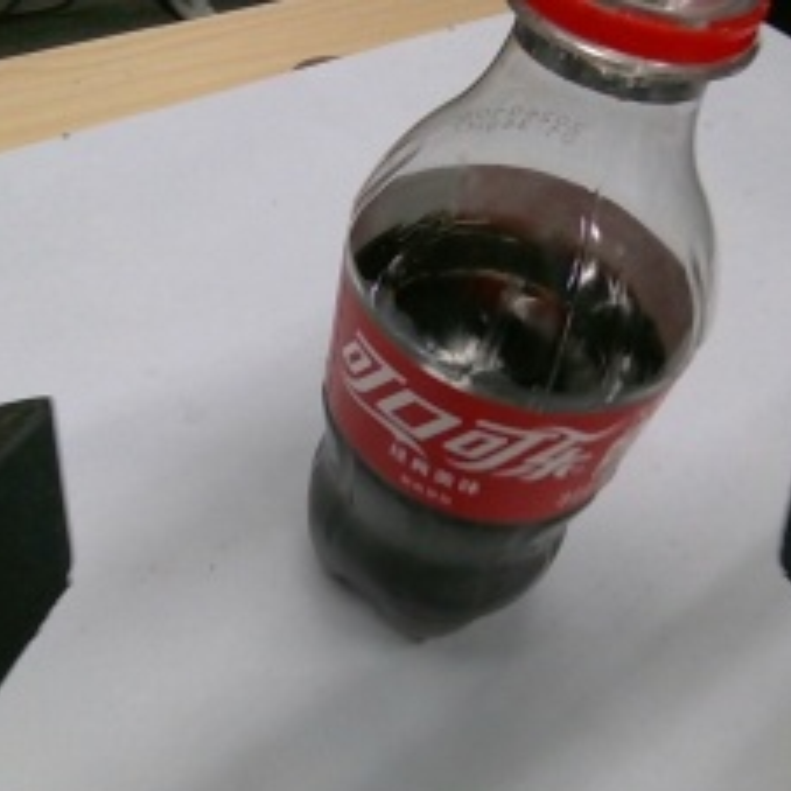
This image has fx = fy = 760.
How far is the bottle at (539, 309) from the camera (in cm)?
12.2
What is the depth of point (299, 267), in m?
0.264
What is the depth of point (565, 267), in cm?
11.4
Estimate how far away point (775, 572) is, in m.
0.216
